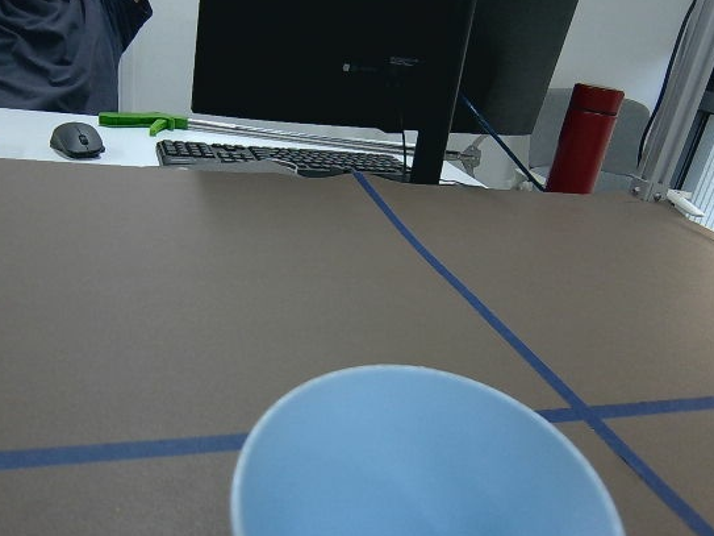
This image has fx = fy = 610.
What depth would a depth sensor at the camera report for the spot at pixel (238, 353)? 31.2 centimeters
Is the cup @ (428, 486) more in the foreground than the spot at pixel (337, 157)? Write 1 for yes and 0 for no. 1
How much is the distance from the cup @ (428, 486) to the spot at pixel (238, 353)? 16.1 centimeters
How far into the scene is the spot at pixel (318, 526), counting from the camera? 16.9 centimeters
